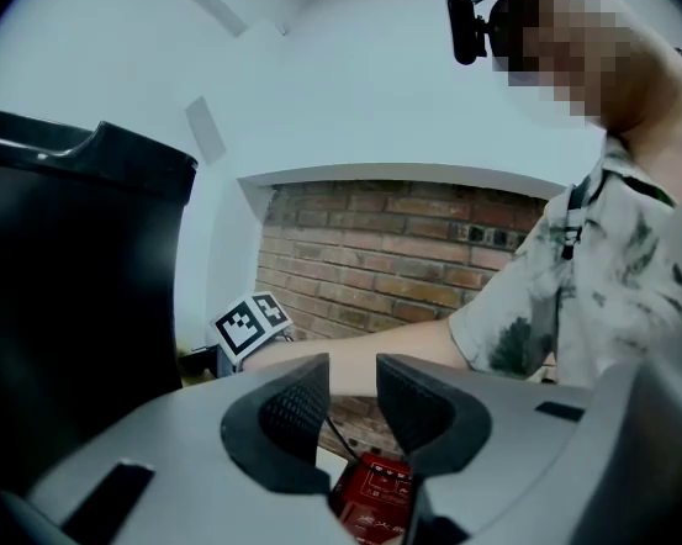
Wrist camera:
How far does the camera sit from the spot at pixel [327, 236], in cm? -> About 59.6 cm.
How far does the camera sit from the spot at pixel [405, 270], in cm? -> About 49.5 cm.
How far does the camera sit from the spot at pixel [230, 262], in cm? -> About 63.3 cm.
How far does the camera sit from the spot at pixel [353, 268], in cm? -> About 56.1 cm.
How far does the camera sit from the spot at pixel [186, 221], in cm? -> About 56.9 cm.
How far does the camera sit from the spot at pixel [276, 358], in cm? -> About 23.4 cm.
